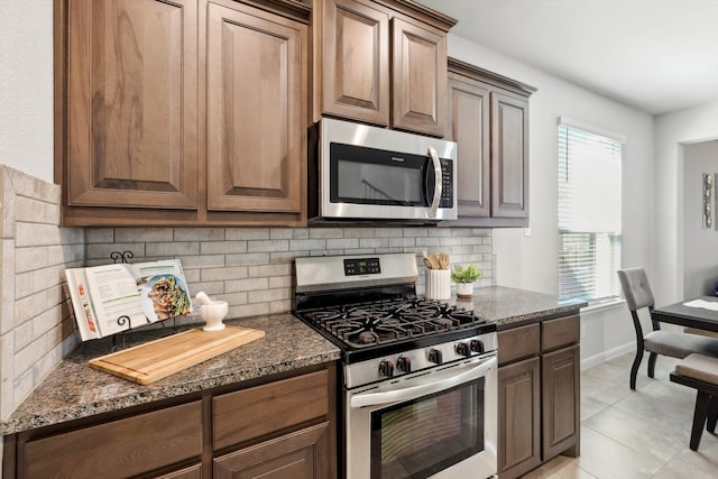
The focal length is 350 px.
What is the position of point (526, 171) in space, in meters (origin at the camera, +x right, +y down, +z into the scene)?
(1.13, -0.46, 2.36)

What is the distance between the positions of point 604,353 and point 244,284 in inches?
147

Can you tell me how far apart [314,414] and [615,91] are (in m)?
4.09

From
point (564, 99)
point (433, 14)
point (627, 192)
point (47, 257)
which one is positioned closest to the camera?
point (47, 257)

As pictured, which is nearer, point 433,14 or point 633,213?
point 433,14

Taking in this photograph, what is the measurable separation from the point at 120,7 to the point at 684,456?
140 inches

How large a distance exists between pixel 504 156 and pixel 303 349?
177 cm

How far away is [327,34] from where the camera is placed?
153 cm

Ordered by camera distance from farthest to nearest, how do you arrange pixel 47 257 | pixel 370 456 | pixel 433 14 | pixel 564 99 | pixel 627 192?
pixel 627 192 → pixel 564 99 → pixel 433 14 → pixel 370 456 → pixel 47 257

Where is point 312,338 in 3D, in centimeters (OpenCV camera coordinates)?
(-19, 40, 140)

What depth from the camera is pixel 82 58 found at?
1.14 meters

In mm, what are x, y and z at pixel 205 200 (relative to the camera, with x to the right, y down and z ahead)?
(-593, -152, 1354)

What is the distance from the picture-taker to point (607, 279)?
3676 mm

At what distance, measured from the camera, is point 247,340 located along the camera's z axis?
1.33 meters

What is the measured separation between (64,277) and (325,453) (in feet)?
3.57

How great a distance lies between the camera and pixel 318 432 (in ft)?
4.06

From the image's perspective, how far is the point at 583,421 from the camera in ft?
8.18

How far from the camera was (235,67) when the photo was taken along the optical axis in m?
1.40

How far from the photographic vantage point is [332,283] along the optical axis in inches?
74.2

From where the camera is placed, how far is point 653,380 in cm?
311

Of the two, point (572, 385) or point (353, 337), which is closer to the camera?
point (353, 337)

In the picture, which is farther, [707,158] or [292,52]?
[707,158]

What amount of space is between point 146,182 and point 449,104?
1.61 m
